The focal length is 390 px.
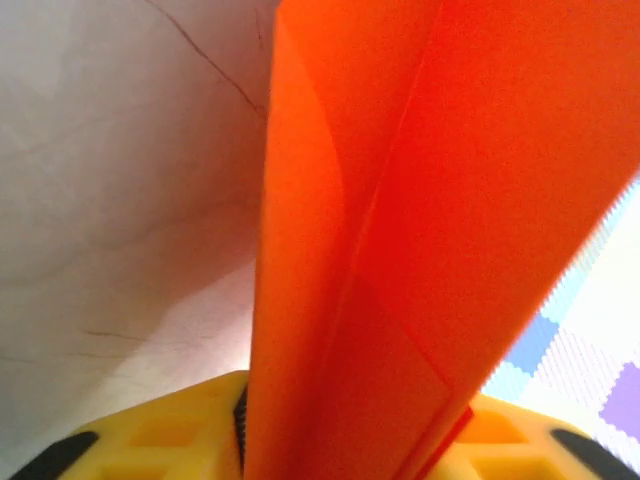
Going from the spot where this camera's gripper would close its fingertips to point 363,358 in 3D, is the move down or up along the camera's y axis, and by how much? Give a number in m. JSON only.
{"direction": "up", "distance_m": 0.017}

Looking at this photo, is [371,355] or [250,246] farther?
[250,246]

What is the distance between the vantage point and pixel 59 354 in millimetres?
62

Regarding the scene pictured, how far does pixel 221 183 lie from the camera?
0.07 meters

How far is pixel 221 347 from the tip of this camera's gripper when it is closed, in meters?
0.03

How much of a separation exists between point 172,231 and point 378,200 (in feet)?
0.12

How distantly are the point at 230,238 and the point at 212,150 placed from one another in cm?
2.3

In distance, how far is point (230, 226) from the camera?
0.08 meters

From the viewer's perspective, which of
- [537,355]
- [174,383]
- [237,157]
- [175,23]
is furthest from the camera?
[537,355]

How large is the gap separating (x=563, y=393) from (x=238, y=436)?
0.63 metres

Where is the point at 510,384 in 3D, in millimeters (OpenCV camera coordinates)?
(285, 209, 570)

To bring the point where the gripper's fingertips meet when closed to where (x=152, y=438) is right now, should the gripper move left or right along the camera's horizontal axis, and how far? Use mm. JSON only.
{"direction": "left", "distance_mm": 30}

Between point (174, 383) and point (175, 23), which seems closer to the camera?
point (175, 23)

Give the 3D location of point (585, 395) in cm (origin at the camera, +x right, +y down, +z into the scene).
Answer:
(37.8, 21.6, 54.4)

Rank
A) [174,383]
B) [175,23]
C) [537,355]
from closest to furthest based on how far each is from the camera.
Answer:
1. [175,23]
2. [174,383]
3. [537,355]

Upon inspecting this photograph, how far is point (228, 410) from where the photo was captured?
0.07m

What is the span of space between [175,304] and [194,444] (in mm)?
29

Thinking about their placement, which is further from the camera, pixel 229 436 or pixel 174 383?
pixel 174 383

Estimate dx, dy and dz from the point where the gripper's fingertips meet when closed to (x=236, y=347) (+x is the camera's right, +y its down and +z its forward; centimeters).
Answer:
(-2.4, -0.4, 2.1)

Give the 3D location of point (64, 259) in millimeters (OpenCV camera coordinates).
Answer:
(-35, 3, 55)

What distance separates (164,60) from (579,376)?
2.215 ft

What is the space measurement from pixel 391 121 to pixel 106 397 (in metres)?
0.07

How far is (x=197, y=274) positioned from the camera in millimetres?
82

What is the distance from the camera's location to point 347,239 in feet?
0.20

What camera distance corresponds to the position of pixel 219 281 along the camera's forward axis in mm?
90

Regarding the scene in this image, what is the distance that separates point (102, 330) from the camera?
0.07 meters

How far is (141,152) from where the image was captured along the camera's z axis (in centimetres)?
5.6
